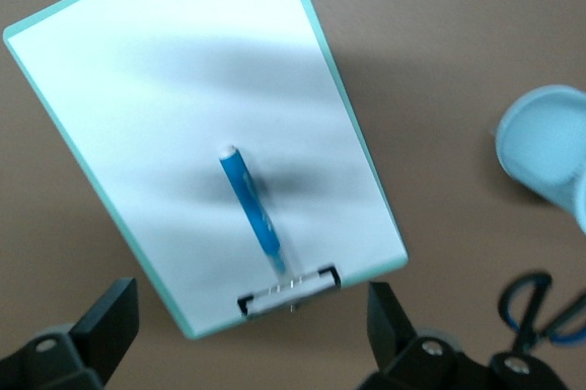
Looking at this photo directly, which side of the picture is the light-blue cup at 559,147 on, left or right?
right
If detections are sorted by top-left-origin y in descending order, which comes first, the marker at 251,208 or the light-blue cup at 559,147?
the marker
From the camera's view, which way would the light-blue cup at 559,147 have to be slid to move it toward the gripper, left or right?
left
